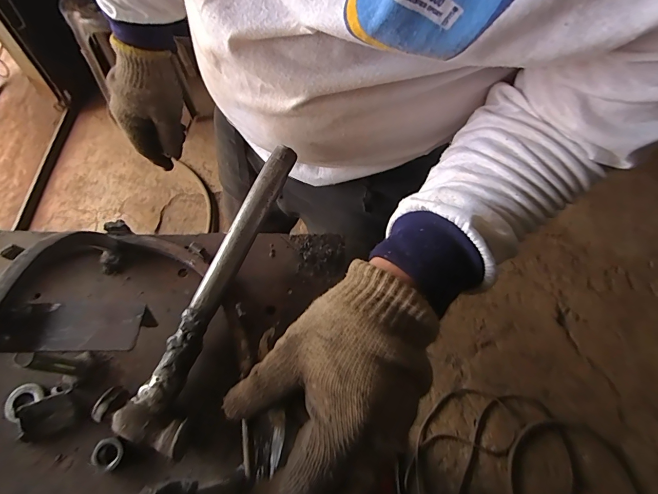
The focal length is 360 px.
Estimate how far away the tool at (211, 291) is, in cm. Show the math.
Edge pixels: (280, 146), (155, 449)
Actual size parallel to the image plane ≈ 24.6 cm
Apparent size = √((280 - 155)² + (449 - 146)²) = 328 px
Distance from the camera = focal length · actual size / apparent size = 360 · 24.6 / 328 = 27.0 cm
